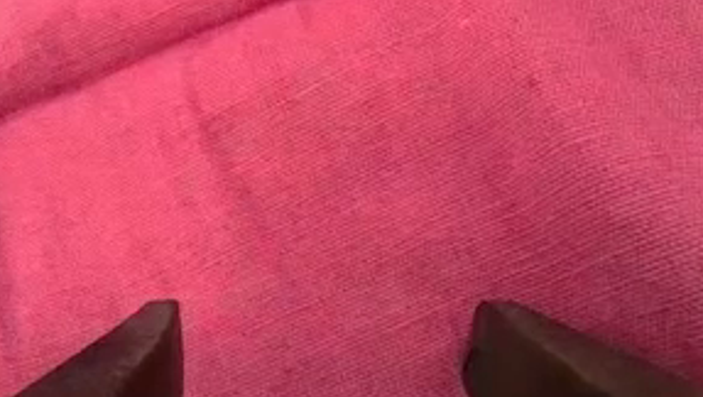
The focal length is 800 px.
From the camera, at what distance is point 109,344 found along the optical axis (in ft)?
0.279

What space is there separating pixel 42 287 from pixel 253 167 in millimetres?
40

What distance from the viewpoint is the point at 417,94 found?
0.119m

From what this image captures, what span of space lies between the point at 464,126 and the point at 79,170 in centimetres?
6.3

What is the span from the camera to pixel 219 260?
120 millimetres

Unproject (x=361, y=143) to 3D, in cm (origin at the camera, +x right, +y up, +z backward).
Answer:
(0.1, 0.8, -11.9)

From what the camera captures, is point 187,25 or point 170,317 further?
point 187,25

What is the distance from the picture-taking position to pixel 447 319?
4.49 inches

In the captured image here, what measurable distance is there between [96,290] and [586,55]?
82mm

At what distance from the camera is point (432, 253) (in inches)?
4.54

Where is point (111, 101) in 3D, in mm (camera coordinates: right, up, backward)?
(-40, 16, -130)

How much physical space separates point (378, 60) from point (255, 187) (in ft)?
0.087

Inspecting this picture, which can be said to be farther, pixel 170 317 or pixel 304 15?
pixel 304 15

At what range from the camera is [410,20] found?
12.1 centimetres

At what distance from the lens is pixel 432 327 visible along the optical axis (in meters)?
0.114

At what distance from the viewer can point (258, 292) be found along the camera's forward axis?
11.8 centimetres

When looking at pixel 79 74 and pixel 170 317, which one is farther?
pixel 79 74
